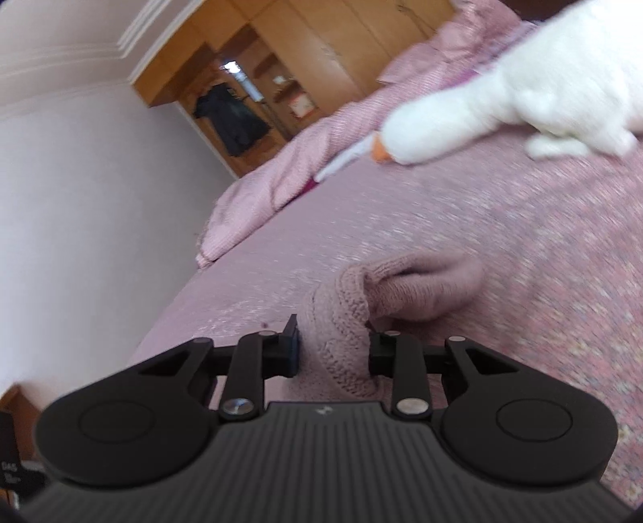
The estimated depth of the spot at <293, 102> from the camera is 278.0 cm.
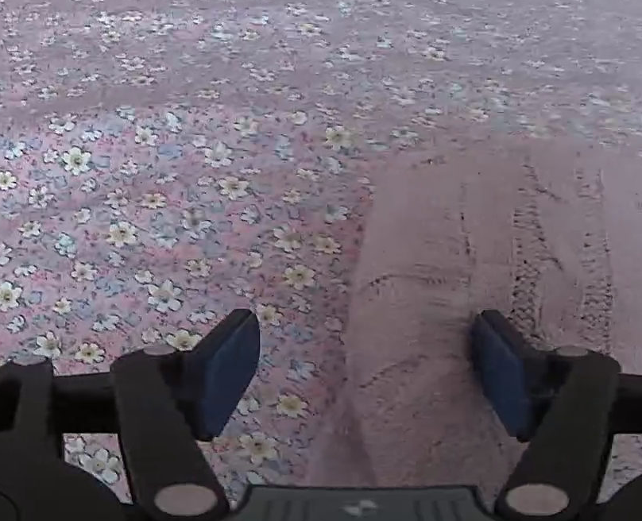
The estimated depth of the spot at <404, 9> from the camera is 35.0 cm.
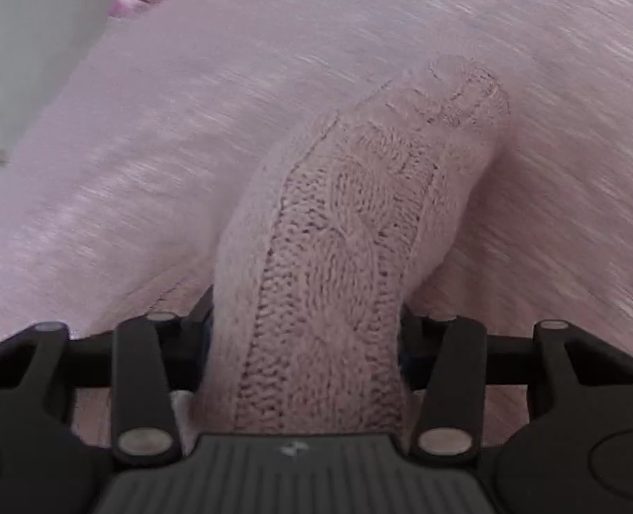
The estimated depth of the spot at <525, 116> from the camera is 27.4 cm.
